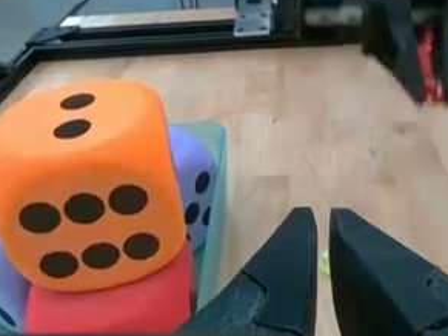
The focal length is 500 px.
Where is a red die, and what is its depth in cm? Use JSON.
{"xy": [99, 309], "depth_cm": 23.8}
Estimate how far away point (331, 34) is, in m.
0.396
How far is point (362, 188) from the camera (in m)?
0.430
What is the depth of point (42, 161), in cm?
20.7
